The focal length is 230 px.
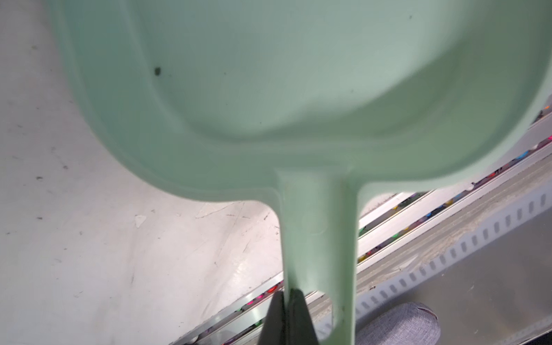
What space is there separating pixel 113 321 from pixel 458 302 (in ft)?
1.179

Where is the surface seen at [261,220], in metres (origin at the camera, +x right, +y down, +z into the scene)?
(-0.009, 0.029, 0.153)

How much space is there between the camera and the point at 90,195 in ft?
0.412

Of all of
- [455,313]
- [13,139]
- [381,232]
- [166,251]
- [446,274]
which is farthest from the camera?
[455,313]

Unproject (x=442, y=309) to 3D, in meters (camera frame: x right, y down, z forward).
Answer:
(0.205, 0.157, 0.277)

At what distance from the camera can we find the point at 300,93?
100mm

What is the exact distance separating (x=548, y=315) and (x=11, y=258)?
67.4cm

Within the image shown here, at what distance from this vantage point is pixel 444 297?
0.262 m

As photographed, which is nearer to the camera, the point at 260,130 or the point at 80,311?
the point at 260,130

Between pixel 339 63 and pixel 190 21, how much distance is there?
2.30 inches

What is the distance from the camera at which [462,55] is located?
0.286 ft

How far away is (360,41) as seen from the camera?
0.090m

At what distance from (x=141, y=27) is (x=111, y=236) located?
4.25 inches

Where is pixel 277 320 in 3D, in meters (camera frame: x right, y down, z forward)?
(0.001, 0.045, 0.077)

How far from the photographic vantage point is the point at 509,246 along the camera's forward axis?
229 millimetres

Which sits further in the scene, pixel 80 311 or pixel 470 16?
pixel 80 311

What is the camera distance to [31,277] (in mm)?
147

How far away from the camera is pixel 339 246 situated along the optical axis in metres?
0.088

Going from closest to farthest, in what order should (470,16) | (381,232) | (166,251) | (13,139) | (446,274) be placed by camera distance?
(470,16), (13,139), (166,251), (381,232), (446,274)

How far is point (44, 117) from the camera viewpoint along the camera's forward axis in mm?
104

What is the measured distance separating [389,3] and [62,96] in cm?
13.3

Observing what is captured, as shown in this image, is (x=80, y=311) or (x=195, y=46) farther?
(x=80, y=311)

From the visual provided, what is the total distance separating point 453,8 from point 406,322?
0.250 m
